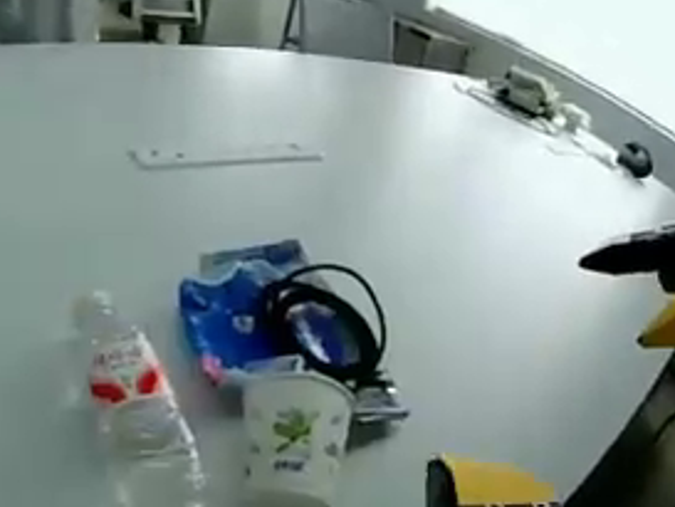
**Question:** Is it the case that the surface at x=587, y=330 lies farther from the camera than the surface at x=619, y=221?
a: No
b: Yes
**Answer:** a

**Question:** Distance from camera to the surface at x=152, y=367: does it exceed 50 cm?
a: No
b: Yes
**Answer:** a

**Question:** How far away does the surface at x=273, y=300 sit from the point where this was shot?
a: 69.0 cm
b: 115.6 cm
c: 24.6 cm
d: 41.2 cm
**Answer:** d

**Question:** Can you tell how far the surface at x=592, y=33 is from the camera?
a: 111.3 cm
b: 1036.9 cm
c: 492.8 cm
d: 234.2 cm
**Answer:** d

